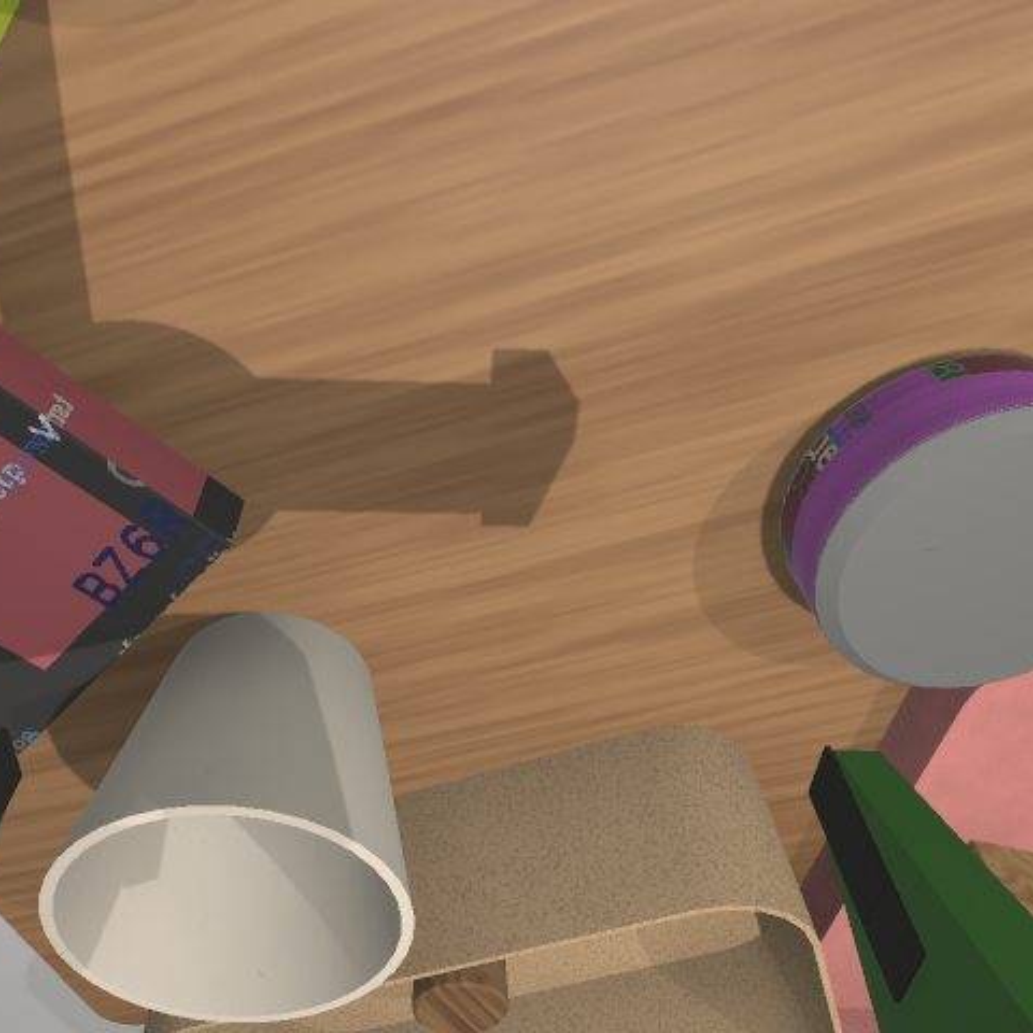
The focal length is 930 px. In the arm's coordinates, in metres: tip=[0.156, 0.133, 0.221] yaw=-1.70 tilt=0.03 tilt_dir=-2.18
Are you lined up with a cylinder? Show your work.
Cylinder: pixel (463, 999)
Spot straight below the gripper: (418, 374)
Offset right in the image ≈ 0.020 m
Offset up in the image ≈ -0.222 m
Image right, in the arm's axes = (cos(yaw), sin(yaw)) = (cos(-1.70), sin(-1.70)) = (-0.129, -0.992)
Image up, in the arm's axes = (-sin(yaw), cos(yaw)) = (0.992, -0.129)
Move = offset right × image right + offset up × image up = 0.020 × (-0.129, -0.992) + (-0.222) × (0.992, -0.129) = (-0.223, 0.009) m
New position = tip + move = (0.156, 0.133) + (-0.223, 0.009) = (-0.067, 0.142) m
Length of the move = √((-0.223)² + 0.009²) = 0.223 m
Lined up (within 0.02 m)? 0.223 ≥ 0.02, so no
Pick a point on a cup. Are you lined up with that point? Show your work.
Cup: pixel (239, 879)
Spot straight below the gripper: (418, 374)
Offset right in the image ≈ -0.049 m
Offset up in the image ≈ -0.141 m
Image right, in the arm's axes = (cos(yaw), sin(yaw)) = (cos(-1.70), sin(-1.70)) = (-0.129, -0.992)
Image up, in the arm's axes = (-sin(yaw), cos(yaw)) = (0.992, -0.129)
Move = offset right × image right + offset up × image up = -0.049 × (-0.129, -0.992) + (-0.141) × (0.992, -0.129) = (-0.134, 0.067) m
New position = tip + move = (0.156, 0.133) + (-0.134, 0.067) = (0.022, 0.200) m
Length of the move = √((-0.134)² + 0.067²) = 0.150 m
Lined up (within 0.02 m)? 0.150 ≥ 0.02, so no
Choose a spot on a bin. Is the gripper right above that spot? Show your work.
Bin: pixel (595, 876)
Spot straight below the gripper: (418, 374)
Offset right in the image ≈ 0.052 m
Offset up in the image ≈ -0.132 m
Image right, in the arm's axes = (cos(yaw), sin(yaw)) = (cos(-1.70), sin(-1.70)) = (-0.129, -0.992)
Image up, in the arm's axes = (-sin(yaw), cos(yaw)) = (0.992, -0.129)
Move = offset right × image right + offset up × image up = 0.052 × (-0.129, -0.992) + (-0.132) × (0.992, -0.129) = (-0.138, -0.035) m
New position = tip + move = (0.156, 0.133) + (-0.138, -0.035) = (0.018, 0.098) m
Length of the move = √((-0.138)² + (-0.035)²) = 0.142 m
Lined up (within 0.02 m)? 0.142 ≥ 0.02, so no
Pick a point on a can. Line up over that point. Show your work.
Can: pixel (967, 521)
Spot straight below the gripper: (418, 374)
Offset right in the image ≈ 0.126 m
Offset up in the image ≈ -0.018 m
Image right, in the arm's axes = (cos(yaw), sin(yaw)) = (cos(-1.70), sin(-1.70)) = (-0.129, -0.992)
Image up, in the arm's axes = (-sin(yaw), cos(yaw)) = (0.992, -0.129)
Move = offset right × image right + offset up × image up = 0.126 × (-0.129, -0.992) + (-0.018) × (0.992, -0.129) = (-0.034, -0.123) m
New position = tip + move = (0.156, 0.133) + (-0.034, -0.123) = (0.122, 0.010) m
Length of the move = √((-0.034)² + (-0.123)²) = 0.128 m
Already lined up (within 0.02 m)? 0.128 ≥ 0.02, so no
